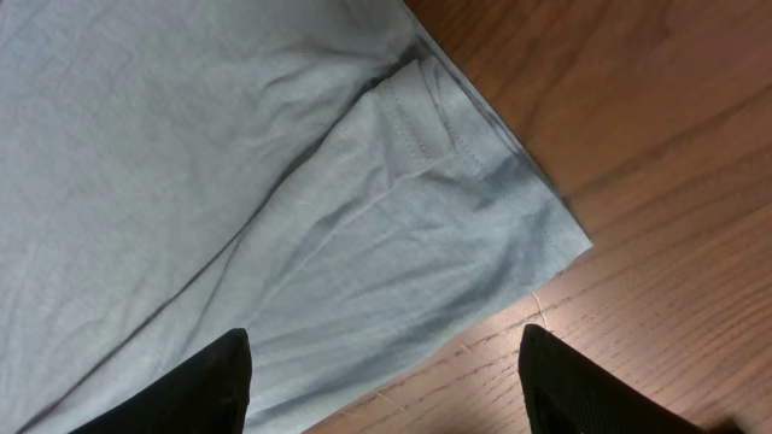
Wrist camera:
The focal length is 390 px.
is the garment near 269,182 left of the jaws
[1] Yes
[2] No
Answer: 1
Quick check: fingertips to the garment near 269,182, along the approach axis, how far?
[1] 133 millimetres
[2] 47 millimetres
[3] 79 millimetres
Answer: 1
